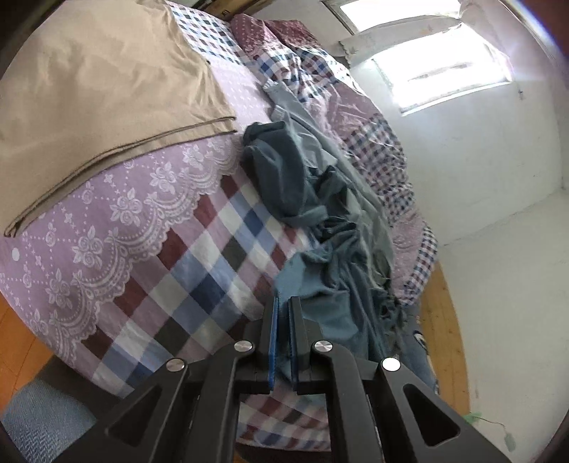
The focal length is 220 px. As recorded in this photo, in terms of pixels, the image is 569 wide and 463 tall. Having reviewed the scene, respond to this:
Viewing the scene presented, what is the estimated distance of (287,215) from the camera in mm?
275

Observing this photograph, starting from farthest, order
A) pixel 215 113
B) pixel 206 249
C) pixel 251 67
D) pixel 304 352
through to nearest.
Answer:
1. pixel 251 67
2. pixel 215 113
3. pixel 206 249
4. pixel 304 352

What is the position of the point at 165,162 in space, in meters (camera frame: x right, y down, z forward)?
(-0.094, -0.070, 0.154)

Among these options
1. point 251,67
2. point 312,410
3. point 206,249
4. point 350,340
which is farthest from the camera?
point 251,67

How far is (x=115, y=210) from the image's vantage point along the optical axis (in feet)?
0.394

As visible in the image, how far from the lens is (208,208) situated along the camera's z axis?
0.605 ft

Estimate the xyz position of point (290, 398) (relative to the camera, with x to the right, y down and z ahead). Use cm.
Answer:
(1.3, 18.5, 22.5)

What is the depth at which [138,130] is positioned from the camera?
0.123 metres

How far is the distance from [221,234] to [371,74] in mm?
1438

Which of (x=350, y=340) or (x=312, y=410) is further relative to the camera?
(x=350, y=340)

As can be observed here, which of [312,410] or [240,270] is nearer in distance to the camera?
[240,270]

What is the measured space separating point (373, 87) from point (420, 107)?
34.7 cm

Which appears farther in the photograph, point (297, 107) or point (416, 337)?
point (416, 337)

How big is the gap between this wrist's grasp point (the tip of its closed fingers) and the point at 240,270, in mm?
82

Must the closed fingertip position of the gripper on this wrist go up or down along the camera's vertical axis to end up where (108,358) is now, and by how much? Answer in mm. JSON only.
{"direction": "down", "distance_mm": 48}

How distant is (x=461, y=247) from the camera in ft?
4.597

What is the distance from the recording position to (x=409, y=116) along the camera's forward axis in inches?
41.23

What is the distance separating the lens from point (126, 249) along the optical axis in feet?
0.421

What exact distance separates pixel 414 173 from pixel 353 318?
138.6 cm

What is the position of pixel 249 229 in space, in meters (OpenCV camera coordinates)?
(-0.032, -0.019, 0.227)

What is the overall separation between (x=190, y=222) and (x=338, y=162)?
0.624 metres

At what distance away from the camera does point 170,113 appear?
0.151 meters

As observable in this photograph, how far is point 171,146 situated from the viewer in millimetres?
160

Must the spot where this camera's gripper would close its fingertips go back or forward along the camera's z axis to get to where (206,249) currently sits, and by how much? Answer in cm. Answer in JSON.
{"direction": "forward", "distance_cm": 4.6}

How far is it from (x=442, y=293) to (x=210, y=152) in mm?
1666

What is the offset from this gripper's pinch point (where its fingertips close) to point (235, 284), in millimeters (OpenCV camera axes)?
(-39, -1, 63)

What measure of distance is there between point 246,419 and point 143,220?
223 millimetres
